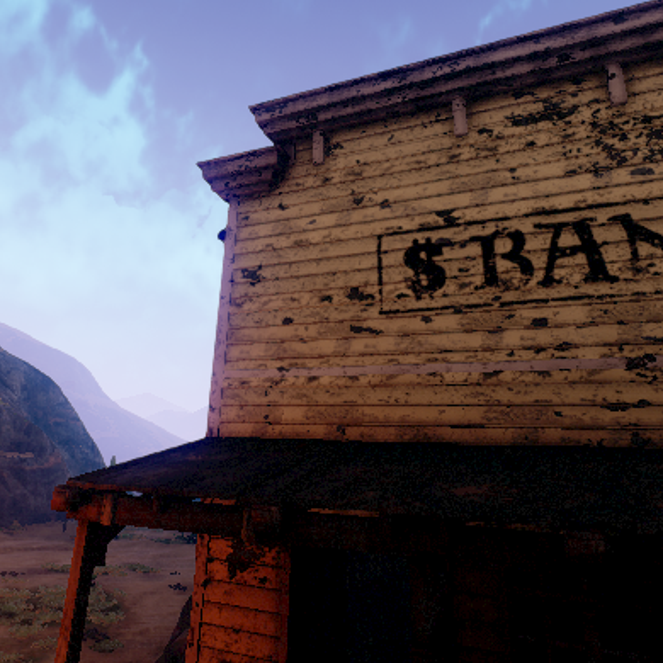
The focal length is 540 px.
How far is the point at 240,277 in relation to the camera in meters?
7.41

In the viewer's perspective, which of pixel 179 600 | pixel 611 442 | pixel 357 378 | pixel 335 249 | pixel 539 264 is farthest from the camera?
pixel 179 600

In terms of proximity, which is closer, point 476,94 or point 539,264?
point 539,264

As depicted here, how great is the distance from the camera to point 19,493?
3197 centimetres

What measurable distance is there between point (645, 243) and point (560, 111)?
1.84m

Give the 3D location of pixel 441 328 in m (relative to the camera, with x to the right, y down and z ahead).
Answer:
(1.20, -0.07, 6.30)

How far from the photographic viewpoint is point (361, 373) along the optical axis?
21.3 feet

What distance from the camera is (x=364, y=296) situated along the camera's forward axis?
6708 millimetres

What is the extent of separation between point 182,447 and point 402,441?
2.43 meters

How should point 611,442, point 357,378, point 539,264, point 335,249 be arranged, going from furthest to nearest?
point 335,249 → point 357,378 → point 539,264 → point 611,442

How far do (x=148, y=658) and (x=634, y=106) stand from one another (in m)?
13.6

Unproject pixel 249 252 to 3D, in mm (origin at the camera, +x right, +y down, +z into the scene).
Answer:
(-1168, -1124, 7454)

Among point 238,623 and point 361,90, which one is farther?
point 361,90

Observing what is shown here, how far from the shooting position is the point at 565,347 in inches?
230

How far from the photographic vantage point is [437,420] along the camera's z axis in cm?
609

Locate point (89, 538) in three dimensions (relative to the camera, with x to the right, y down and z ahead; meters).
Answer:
(-2.24, 1.87, 5.12)

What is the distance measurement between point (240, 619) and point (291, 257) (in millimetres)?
4206

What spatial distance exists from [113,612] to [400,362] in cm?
1331

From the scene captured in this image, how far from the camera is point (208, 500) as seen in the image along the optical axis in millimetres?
6783

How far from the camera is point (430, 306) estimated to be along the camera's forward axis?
6401mm

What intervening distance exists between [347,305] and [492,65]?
11.3ft

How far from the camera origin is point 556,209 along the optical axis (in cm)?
614
